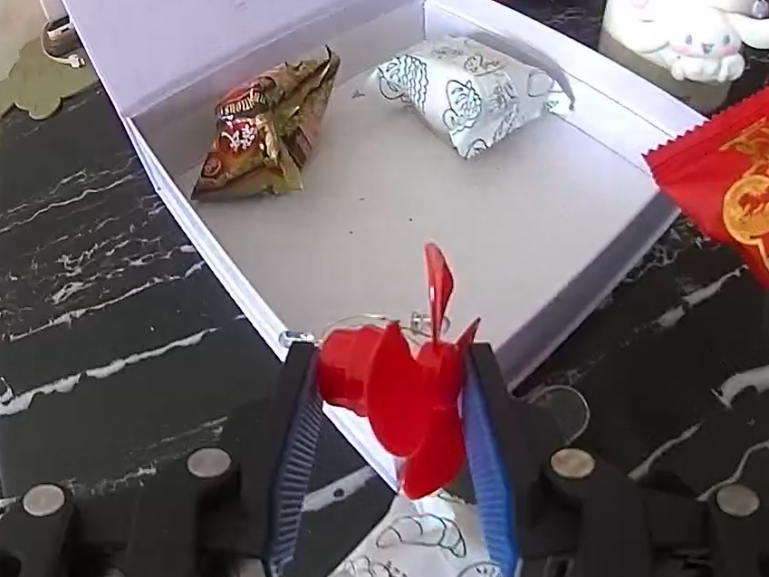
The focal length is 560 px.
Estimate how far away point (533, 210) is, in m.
0.289
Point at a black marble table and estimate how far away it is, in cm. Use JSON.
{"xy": [91, 298], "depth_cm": 27.1}
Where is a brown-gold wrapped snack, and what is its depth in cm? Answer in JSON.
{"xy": [264, 139], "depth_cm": 26.9}
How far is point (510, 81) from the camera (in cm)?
28.9
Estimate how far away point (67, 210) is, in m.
0.315
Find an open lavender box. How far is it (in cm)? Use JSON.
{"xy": [455, 225], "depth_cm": 28.6}
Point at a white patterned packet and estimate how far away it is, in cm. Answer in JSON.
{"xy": [466, 90], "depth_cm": 28.6}
